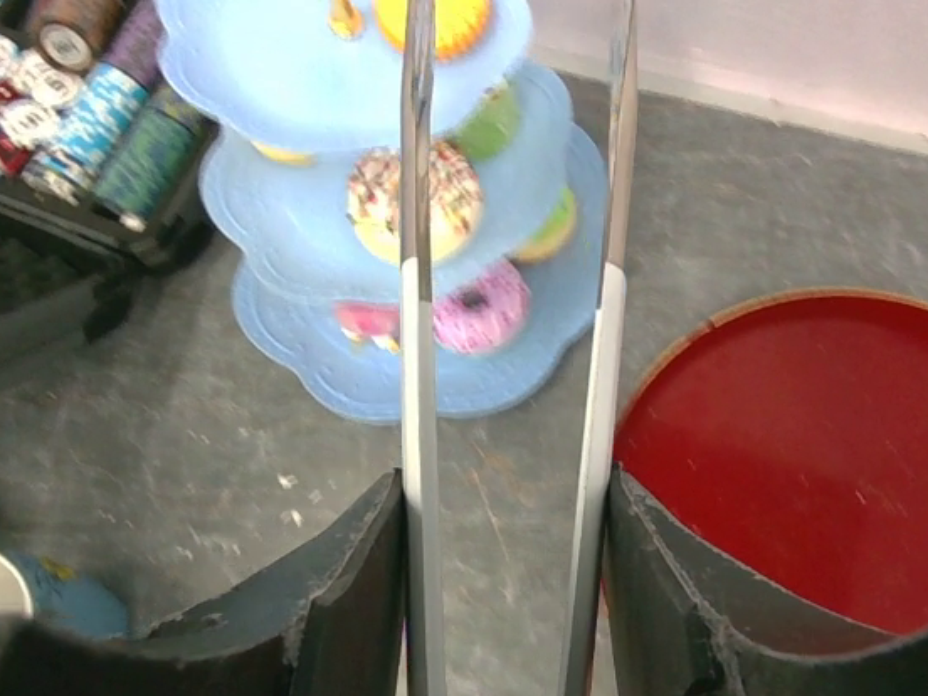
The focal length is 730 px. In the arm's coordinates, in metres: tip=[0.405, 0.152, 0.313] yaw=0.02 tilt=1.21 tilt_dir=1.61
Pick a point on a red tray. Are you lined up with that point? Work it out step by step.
Red tray: at (848, 436)
Spot straight below the gripper: (545, 590)
Offset right in the image ≈ 0.188 m
Offset up in the image ≈ 0.089 m
Image right, in the arm's axes = (cos(yaw), sin(yaw)) = (cos(0.02), sin(0.02)) = (1.000, 0.020)
Image up, in the arm's axes = (-sin(yaw), cos(yaw)) = (-0.020, 1.000)
Move = offset right × image right + offset up × image up = 0.188 × (1.000, 0.020) + 0.089 × (-0.020, 1.000) = (0.186, 0.093) m
Target = tip + move = (0.405, 0.152) + (0.186, 0.093) = (0.591, 0.245) m
Distance to move = √(0.186² + 0.093²) = 0.208 m
Lined up (within 0.02 m)? 0.208 ≥ 0.02, so no
